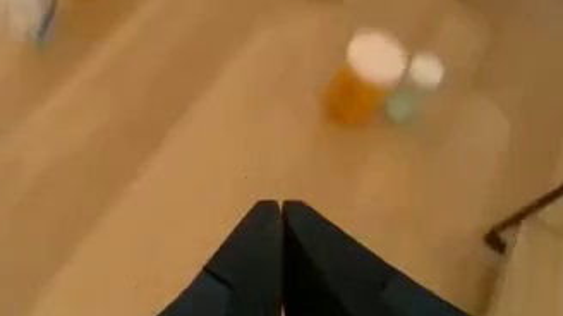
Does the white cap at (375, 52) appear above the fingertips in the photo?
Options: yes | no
yes
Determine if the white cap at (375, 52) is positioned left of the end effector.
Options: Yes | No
No
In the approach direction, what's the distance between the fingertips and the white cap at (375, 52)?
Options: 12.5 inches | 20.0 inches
12.5 inches
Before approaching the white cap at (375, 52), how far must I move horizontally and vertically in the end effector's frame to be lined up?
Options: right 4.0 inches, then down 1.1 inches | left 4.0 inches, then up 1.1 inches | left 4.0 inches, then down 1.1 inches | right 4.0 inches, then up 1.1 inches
right 4.0 inches, then down 1.1 inches
